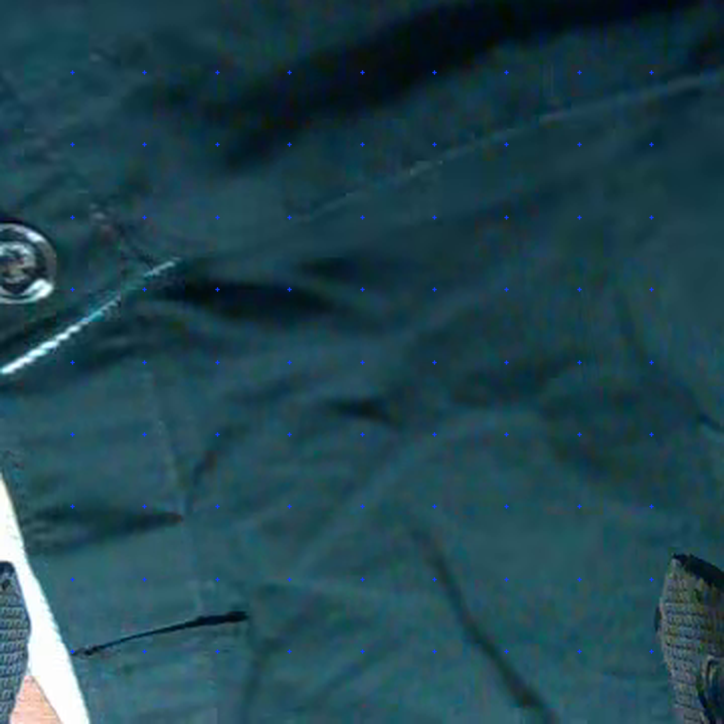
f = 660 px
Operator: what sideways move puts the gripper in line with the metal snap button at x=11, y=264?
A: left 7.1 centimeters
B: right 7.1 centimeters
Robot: A
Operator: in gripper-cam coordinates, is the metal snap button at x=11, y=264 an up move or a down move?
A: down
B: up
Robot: B
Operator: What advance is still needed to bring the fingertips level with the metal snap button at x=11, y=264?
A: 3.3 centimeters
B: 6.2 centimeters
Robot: B
